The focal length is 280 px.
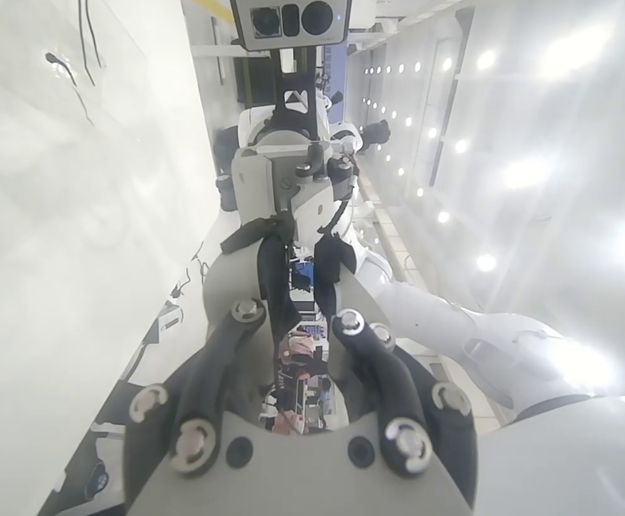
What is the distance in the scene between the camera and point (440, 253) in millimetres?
5499

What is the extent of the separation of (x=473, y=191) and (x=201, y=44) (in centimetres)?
459.9

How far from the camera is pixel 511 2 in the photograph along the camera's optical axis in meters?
4.235

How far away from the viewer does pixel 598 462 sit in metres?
0.261

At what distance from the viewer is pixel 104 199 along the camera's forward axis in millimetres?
289

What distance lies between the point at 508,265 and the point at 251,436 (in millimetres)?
5210

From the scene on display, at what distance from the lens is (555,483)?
259 mm

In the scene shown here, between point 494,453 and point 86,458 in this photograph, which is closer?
point 494,453

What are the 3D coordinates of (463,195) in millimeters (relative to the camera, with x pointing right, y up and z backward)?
(2686, 1133, -5078)

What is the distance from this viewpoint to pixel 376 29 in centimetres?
583.0

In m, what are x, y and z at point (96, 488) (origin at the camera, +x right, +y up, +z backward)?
(-0.479, -0.507, -0.630)

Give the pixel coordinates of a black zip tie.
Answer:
(244,240)

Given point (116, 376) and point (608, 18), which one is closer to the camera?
point (116, 376)

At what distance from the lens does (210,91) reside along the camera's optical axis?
7.409 feet

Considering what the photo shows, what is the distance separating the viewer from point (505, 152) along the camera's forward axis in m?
4.372

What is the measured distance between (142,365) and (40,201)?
144.9 centimetres

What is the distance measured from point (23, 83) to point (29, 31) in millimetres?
43

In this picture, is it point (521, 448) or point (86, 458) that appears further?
point (86, 458)
